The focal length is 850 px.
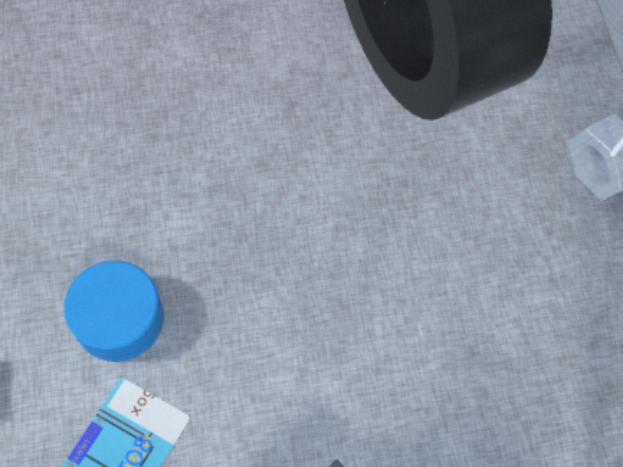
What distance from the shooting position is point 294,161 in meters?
0.64

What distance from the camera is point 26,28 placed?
0.67 metres

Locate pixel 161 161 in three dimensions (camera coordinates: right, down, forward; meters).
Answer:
(-0.111, -0.054, 0.636)

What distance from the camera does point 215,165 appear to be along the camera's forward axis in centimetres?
63.7

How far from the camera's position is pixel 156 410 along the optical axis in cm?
56.7

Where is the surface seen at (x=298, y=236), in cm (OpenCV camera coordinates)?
(-0.9, 0.2, 61.9)

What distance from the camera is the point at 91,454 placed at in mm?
554

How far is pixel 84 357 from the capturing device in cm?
57.8

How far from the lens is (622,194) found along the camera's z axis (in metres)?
0.65

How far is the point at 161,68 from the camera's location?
66.7 cm
